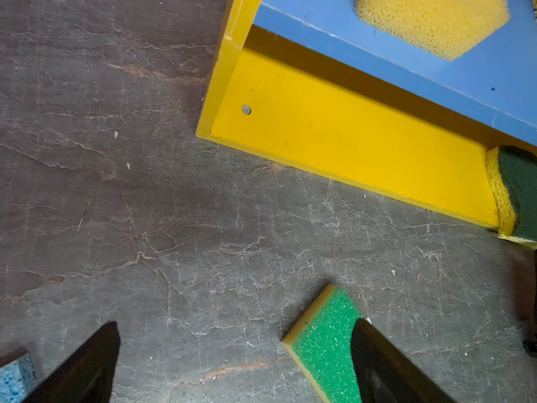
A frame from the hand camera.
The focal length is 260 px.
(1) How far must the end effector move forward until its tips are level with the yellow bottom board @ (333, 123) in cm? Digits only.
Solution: 22.3
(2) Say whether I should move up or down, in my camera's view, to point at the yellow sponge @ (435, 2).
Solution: up
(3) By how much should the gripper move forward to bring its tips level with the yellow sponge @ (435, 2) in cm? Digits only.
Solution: 8.4
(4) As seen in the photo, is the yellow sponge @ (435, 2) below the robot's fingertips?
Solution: no
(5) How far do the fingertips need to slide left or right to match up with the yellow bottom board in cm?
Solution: right by 10.9
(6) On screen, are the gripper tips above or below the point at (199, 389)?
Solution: above
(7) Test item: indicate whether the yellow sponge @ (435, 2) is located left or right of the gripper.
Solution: right
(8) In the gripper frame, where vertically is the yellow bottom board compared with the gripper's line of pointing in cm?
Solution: up by 1.8
